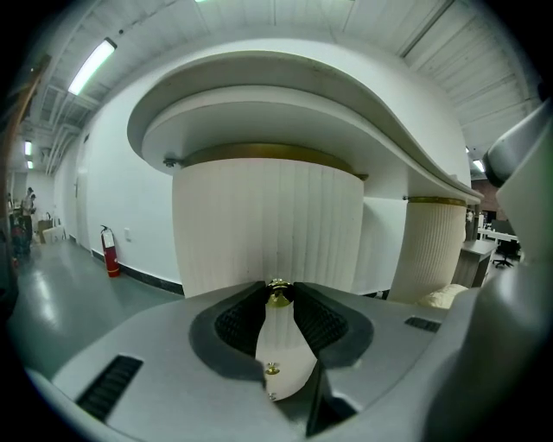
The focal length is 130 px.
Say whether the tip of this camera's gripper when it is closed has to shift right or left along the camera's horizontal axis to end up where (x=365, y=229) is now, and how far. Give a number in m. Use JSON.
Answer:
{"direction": "right", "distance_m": 0.501}

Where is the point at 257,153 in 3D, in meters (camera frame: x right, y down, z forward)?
(-0.019, -0.065, 0.118)

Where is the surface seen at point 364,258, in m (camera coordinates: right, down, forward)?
(0.522, 0.236, 0.689)

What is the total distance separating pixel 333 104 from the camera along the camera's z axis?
7.7cm

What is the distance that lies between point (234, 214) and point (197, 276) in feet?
0.27

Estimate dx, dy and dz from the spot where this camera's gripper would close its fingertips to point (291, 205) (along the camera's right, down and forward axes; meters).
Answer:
(0.004, -0.066, 0.003)

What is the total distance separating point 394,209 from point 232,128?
95.4cm

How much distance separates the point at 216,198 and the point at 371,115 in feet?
0.52

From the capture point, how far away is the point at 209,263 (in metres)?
0.11

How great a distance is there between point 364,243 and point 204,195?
2.705 ft

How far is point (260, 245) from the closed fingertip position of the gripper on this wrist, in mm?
39

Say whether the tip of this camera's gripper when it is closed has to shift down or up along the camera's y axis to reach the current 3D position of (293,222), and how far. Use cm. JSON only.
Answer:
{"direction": "up", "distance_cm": 5.1}

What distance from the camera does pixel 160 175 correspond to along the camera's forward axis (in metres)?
0.66

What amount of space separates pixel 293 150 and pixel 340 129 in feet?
0.16

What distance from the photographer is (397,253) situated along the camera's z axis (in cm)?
68.7

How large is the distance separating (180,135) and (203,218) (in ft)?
0.30

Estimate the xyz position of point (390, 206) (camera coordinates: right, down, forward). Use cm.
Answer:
(70.0, -8.1, 65.8)

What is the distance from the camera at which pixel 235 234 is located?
110 millimetres

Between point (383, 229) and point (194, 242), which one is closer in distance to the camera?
point (194, 242)

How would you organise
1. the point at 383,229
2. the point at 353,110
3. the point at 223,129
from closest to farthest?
the point at 353,110, the point at 223,129, the point at 383,229

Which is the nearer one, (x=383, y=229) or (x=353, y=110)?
(x=353, y=110)

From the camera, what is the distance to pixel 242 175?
0.11 m

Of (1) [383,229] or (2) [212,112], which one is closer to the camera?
(2) [212,112]

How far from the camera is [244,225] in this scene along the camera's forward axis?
0.11 m

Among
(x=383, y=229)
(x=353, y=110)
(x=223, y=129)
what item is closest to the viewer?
(x=353, y=110)

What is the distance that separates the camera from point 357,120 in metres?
0.09

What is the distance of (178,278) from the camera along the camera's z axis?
742mm
